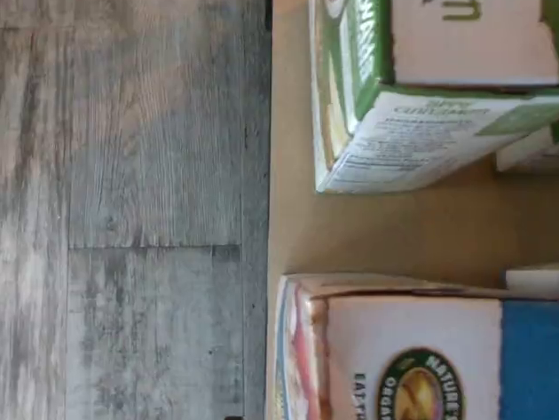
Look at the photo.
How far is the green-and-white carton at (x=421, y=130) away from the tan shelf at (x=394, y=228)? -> The distance is about 16.6 cm.
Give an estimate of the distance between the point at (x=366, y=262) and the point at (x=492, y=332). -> I get 19.7 cm.
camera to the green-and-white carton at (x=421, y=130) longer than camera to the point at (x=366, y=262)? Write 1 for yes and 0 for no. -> 0
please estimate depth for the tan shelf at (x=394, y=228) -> Roughly 32.8 cm.
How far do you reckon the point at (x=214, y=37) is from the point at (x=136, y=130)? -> 9.7 cm or so.
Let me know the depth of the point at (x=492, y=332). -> About 12.9 cm.
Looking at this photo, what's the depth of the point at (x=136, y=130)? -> Roughly 42.4 cm.
